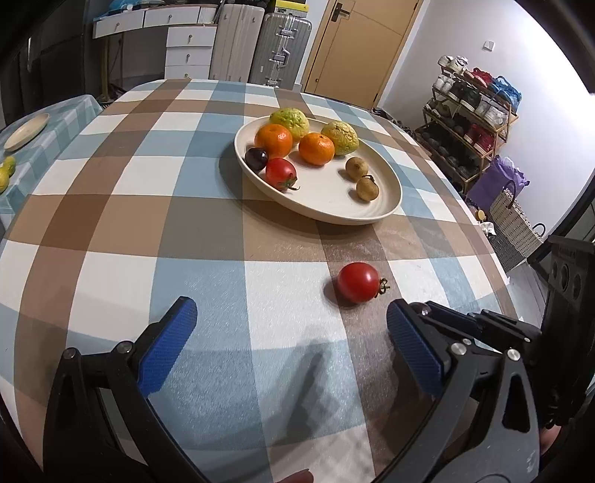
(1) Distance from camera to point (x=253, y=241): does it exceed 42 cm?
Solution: No.
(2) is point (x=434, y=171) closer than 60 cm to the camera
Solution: Yes.
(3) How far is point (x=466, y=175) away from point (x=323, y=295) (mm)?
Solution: 1639
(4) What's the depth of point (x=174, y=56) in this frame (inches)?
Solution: 42.8
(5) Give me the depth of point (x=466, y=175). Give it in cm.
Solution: 120.8
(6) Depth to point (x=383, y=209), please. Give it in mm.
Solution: 234
